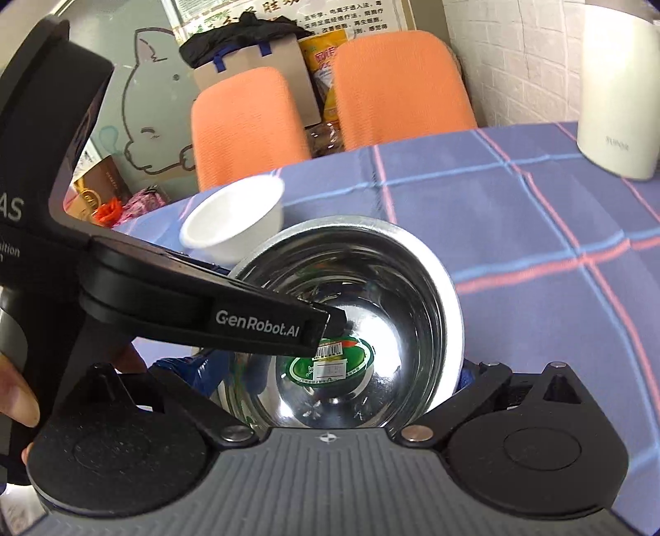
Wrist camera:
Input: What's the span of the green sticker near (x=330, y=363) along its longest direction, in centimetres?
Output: Around 4.3 centimetres.
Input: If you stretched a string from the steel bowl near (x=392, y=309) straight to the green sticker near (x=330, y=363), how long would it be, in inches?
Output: Around 1.6 inches.
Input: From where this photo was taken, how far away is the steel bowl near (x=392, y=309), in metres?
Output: Around 0.148 metres.
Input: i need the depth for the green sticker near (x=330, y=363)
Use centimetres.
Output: Around 14.2 centimetres.
